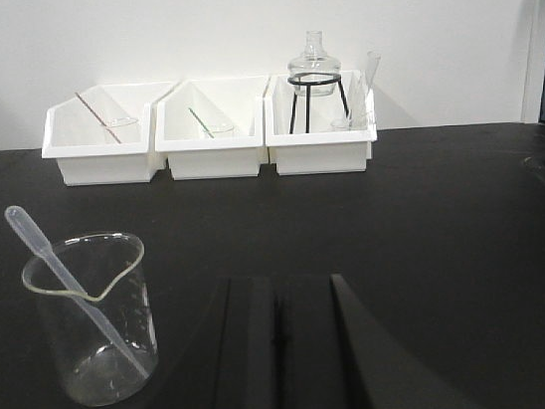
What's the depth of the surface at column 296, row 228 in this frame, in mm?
564
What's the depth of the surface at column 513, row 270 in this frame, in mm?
460
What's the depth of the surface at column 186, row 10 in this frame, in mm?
821
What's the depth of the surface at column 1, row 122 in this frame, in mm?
919
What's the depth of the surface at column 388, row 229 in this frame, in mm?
548
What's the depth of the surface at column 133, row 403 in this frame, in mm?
342
